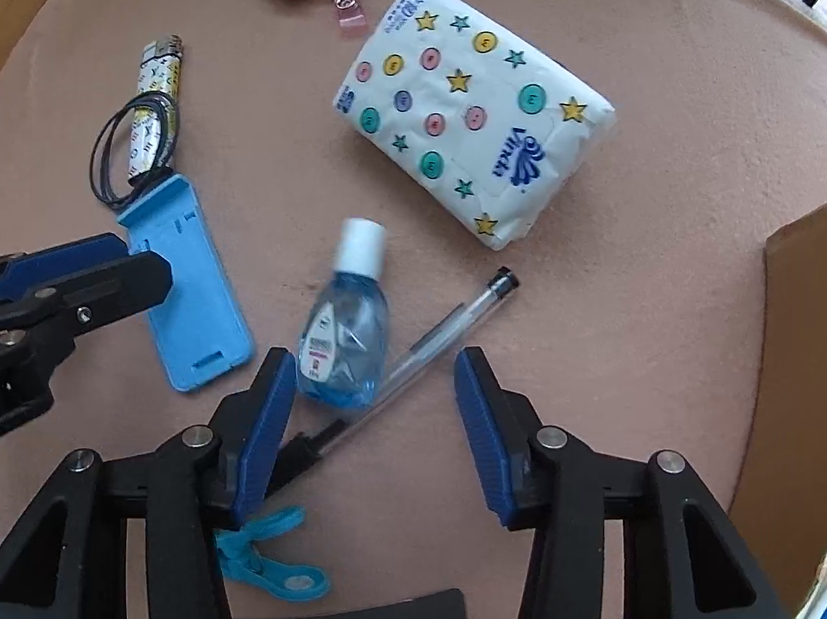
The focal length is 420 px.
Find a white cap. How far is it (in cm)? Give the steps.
Pixel: (360, 253)
Endpoints: (356, 274), (366, 220)
Span in pixels = sqrt((366 - 356)^2 + (274 - 220)^2) = 55 px
Real span ≈ 1.7 cm
Distance = focal length * real span / span in pixels = 420 * 1.7 / 55 = 13.0 cm
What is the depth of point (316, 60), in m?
0.162
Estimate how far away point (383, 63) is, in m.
0.117
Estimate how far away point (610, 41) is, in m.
0.145
